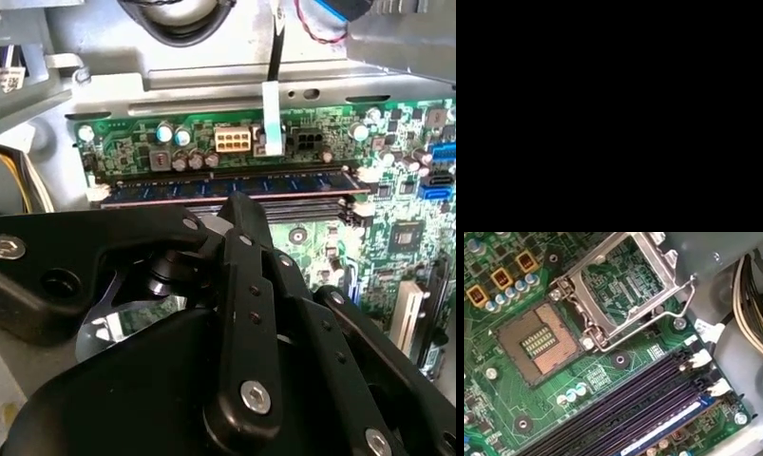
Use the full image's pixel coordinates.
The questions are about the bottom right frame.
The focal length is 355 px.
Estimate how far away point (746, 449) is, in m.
0.234
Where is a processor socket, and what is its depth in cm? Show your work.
Location: (541, 345)
Edges: (521, 316), (557, 370)
Span in pixels = √((557 − 521)² + (370 − 316)²) = 65 px
Physical span ≈ 4.1 cm
Depth = focal length × physical span ÷ span in pixels = 355 × 4.1 ÷ 65 = 22.4 cm
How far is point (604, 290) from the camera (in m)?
0.220
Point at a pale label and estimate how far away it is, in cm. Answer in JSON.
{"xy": [662, 424], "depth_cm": 20.9}
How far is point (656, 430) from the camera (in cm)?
20.3
